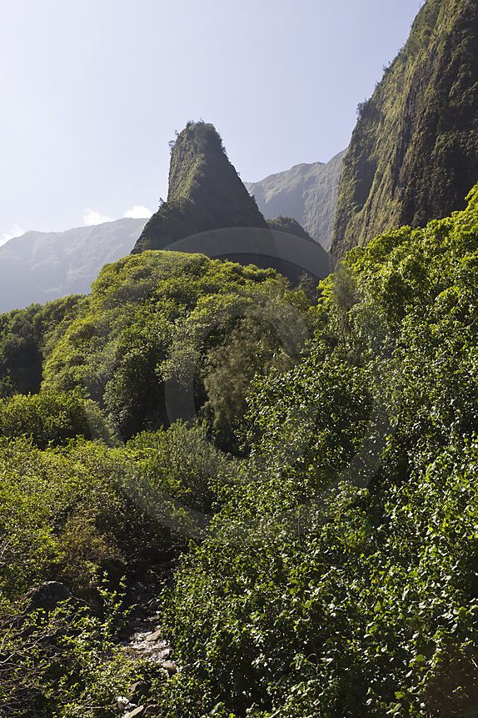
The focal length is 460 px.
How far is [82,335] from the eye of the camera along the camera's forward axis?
51129 millimetres

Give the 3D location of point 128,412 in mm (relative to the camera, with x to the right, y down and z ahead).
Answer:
(-8527, 4155, 35192)

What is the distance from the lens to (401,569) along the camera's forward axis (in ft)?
20.0

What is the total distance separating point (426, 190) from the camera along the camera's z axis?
67.4m

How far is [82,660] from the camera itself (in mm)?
9550

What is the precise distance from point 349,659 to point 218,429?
61.4 feet

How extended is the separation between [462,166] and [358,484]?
63547mm

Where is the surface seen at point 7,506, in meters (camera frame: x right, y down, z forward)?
(-6.38, 4.08, 12.54)

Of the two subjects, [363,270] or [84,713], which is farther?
[363,270]

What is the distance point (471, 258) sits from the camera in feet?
50.4

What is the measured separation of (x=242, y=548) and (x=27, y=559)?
20.6 feet

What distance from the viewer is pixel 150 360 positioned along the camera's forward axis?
3600 centimetres

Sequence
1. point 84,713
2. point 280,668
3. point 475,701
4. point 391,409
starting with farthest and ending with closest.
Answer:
point 391,409
point 84,713
point 280,668
point 475,701

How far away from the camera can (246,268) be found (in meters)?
58.0

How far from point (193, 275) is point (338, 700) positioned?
4877 centimetres

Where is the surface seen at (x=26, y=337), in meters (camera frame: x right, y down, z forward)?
(-31.04, -3.08, 67.04)

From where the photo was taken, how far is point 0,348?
217ft

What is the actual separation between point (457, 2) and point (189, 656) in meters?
88.9

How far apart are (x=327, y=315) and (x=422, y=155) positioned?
56.7m

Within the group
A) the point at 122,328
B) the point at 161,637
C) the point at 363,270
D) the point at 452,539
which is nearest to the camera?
the point at 452,539

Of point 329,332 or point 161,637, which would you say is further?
point 329,332

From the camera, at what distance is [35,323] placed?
70.0 m

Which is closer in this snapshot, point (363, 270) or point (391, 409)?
point (391, 409)
